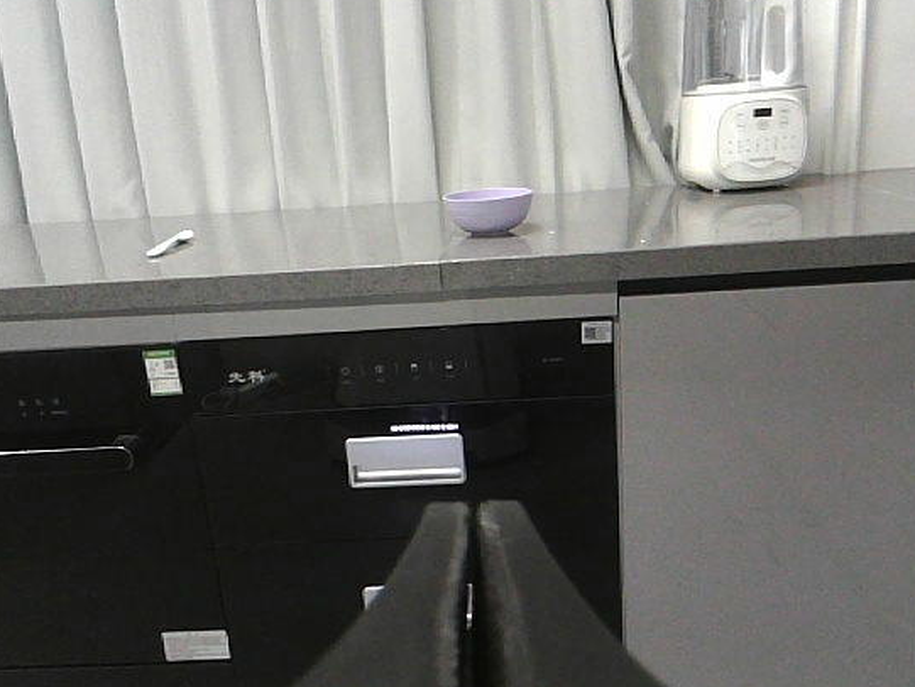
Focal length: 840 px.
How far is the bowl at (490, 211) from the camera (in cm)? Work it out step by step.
Actual size ~ 11.1 cm
Opposite edges: (449, 211), (526, 211)
Size in the image = 526 - 449 = 77 px
Depth = focal length * actual size / size in the image = 840 * 11.1 / 77 = 121.1 cm
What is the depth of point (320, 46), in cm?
162.5
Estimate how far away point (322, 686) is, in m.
0.073
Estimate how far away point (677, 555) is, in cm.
120.3
